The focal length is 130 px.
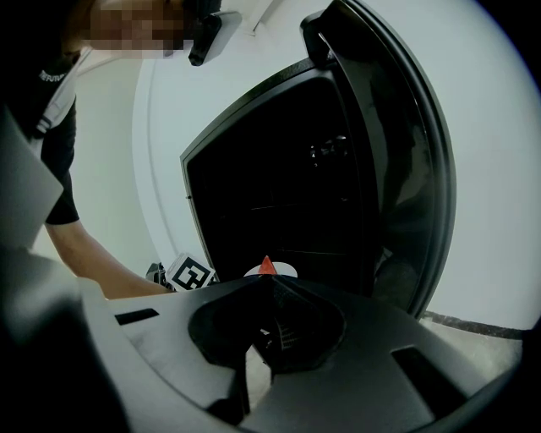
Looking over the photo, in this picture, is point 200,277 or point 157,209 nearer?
point 200,277

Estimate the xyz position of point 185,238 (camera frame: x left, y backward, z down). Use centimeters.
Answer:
(45.1, -58.9, 13.1)

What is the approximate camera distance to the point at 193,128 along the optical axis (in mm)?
543

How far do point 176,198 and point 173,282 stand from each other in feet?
1.756

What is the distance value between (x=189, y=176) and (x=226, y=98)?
0.485m

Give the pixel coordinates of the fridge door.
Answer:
(406, 169)

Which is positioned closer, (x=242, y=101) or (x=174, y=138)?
(x=242, y=101)

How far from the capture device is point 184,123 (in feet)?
1.757

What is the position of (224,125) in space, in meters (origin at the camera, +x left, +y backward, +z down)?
(0.073, -0.168, -0.137)

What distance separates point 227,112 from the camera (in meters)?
0.157

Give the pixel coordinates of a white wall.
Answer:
[490, 126]

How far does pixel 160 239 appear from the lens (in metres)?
0.523

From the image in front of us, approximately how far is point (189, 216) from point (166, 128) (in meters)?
0.500

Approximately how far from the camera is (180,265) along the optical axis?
0.625 ft

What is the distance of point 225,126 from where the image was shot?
0.167 meters

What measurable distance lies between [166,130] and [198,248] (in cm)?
66.5

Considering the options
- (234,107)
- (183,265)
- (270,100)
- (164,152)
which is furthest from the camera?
(164,152)

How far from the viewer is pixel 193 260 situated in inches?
8.20

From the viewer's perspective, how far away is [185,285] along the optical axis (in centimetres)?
18.2
